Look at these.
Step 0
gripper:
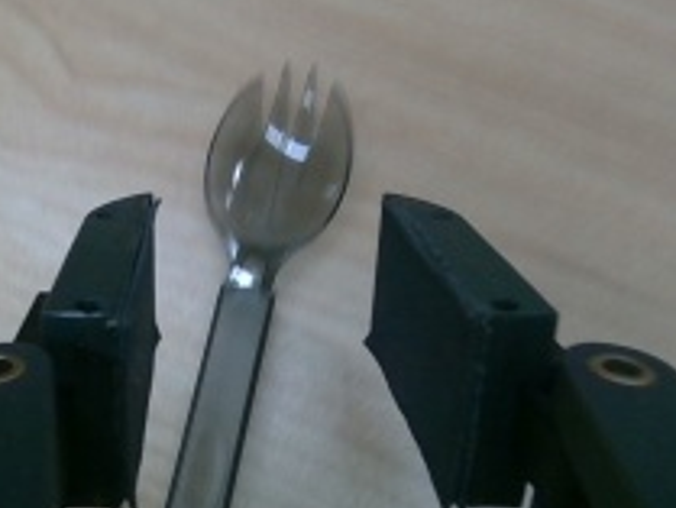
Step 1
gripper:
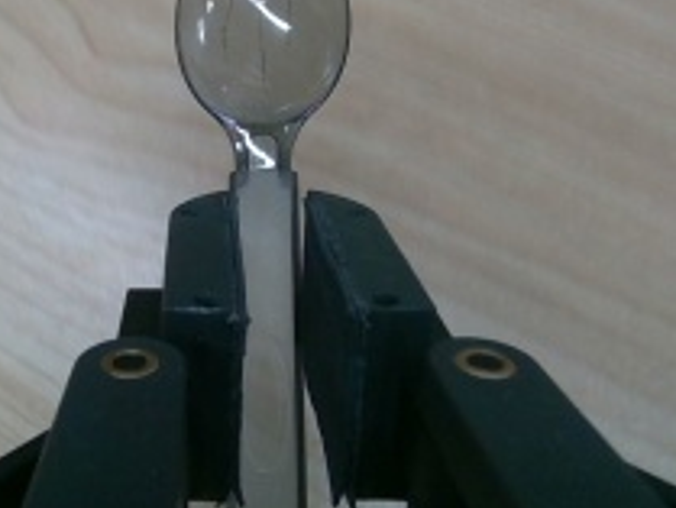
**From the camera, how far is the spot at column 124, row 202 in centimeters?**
15.0 centimeters

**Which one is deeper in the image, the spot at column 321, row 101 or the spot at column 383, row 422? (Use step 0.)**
the spot at column 321, row 101

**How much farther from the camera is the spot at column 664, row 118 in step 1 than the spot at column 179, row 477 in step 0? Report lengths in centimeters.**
4.4 centimeters

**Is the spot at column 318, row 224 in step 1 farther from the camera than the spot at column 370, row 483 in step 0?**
nope

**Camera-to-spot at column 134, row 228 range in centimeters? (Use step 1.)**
14.7 centimeters

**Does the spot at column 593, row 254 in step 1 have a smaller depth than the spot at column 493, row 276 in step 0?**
nope

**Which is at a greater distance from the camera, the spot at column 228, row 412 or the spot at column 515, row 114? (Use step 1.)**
the spot at column 515, row 114

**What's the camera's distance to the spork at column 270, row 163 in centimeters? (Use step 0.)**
15.2 centimeters

